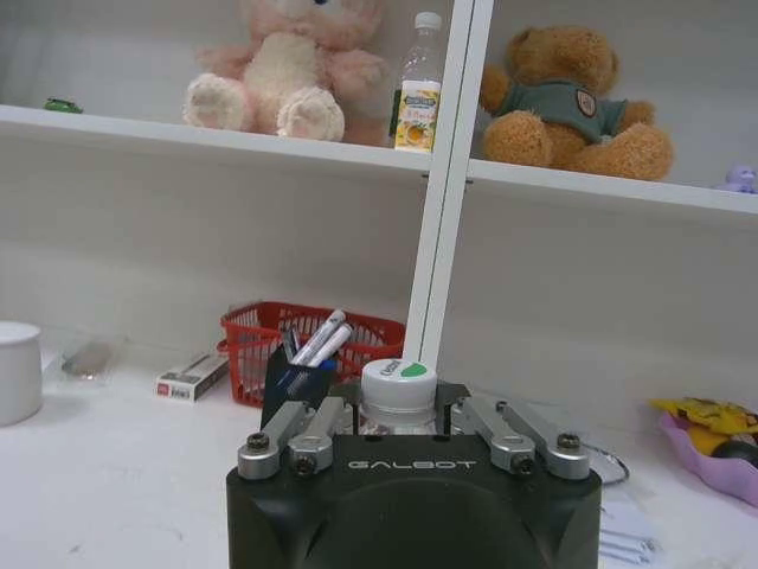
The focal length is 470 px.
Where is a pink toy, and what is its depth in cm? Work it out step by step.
Location: (282, 85)
Edges: (210, 70), (385, 70)
Apparent span = 385 - 210 = 175 px
Real span ~ 23.0 cm
Depth = focal length * real span / apparent span = 470 * 23.0 / 175 = 61.8 cm
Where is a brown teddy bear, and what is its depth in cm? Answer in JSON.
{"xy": [557, 71], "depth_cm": 57.7}
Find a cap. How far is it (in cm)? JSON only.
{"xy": [428, 18], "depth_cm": 55.3}
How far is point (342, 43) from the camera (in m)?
0.611
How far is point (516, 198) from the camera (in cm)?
66.3
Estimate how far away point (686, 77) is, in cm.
64.5
